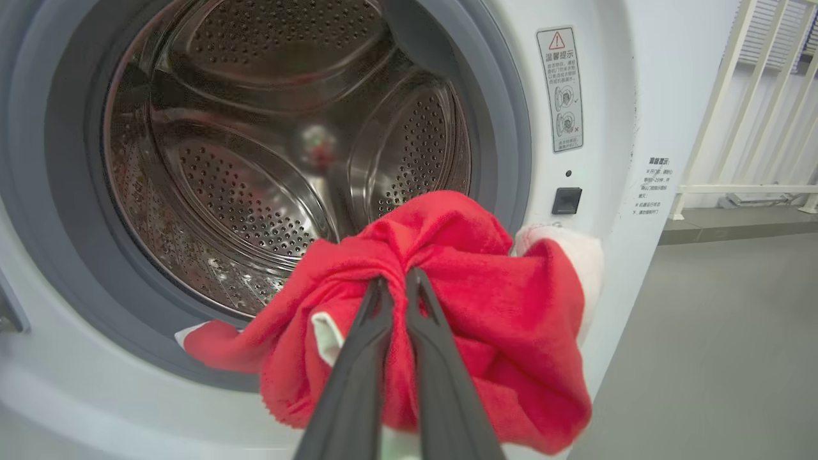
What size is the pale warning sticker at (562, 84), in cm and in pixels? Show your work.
True size ≈ 7.9 cm
Edges: (554, 29), (572, 149)
Apparent size = sqrt((572 - 554)^2 + (149 - 29)^2) = 121 px
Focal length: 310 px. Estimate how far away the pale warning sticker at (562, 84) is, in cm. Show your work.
Depth = focal length * true size / apparent size = 310 * 7.9 / 121 = 20.2 cm
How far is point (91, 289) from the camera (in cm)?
19.0
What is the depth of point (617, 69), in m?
0.199
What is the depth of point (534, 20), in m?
0.185
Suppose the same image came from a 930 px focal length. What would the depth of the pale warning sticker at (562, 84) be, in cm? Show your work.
Depth = focal length * true size / apparent size = 930 * 7.9 / 121 = 60.7 cm
